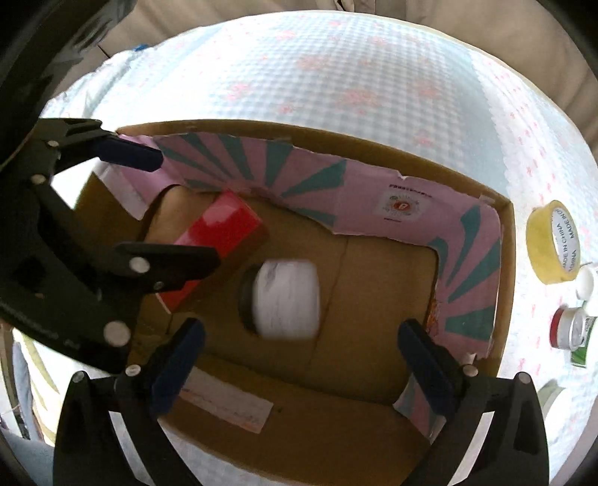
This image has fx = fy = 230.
Operator: From the camera's point of view, is pixel <335, 392> more than 70 millimeters away? Answer yes or no.
Robot: Yes
Operator: From the camera's point of view, is the white jar at <286, 299> more than 77 millimeters away? Answer yes or no.
Robot: Yes
Operator: From the camera's point of view, is the red carton at <221, 239> more than 360 millimeters away? Answer yes or no.
Robot: No
Operator: From the camera's point of view, is pixel <480, 305> more than 60 millimeters away? Answer yes or no.
Robot: Yes
Operator: From the camera's point of view, is pixel <369, 146> more than 40 millimeters away? Answer yes or no.
Robot: Yes
Operator: From the camera's point of view, is pixel <234, 86> more than 100 millimeters away? Answer yes or no.
Robot: Yes
Operator: How far does the camera sit from pixel <378, 343> (millimetres)? Roughly is fine.
Robot: Close to 155 millimeters.
